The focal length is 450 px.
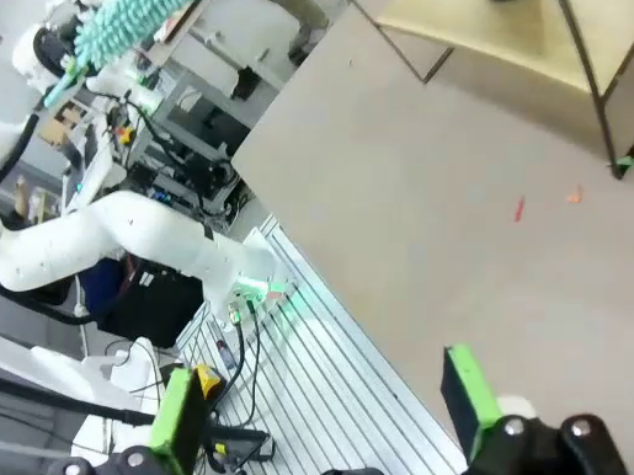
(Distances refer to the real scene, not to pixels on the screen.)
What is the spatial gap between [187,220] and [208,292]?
19.7 cm

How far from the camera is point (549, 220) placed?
512 millimetres

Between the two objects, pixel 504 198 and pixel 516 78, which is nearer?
pixel 504 198

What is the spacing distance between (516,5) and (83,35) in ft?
2.043

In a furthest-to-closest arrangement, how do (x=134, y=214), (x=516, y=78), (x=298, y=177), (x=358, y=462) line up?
(x=298, y=177), (x=134, y=214), (x=358, y=462), (x=516, y=78)

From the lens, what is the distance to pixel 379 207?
714mm

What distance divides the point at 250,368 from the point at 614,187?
81.8 cm

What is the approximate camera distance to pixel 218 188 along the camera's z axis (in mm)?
2659

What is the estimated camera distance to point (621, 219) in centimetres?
44.6

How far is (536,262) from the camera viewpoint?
50.8 cm

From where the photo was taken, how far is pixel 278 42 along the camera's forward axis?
10.549 ft

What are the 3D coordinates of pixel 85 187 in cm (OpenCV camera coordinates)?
(-130.7, -27.9, 226.1)

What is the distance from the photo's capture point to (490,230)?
566mm

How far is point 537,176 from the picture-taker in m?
0.544

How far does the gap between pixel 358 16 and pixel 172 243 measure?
67.3 centimetres

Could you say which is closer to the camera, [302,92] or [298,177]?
[298,177]

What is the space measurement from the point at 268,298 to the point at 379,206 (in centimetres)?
40.4

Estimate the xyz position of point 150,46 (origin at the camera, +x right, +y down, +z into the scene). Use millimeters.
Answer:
(-904, -1042, 2145)

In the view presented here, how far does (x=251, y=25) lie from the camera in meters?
3.722

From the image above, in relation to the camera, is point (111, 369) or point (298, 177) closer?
point (298, 177)

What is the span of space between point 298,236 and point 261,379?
1.158 ft

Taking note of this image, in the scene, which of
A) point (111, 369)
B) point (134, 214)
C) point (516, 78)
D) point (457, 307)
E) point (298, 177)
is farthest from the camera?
point (111, 369)

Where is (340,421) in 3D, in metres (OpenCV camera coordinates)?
(0.044, 0.342, 0.775)
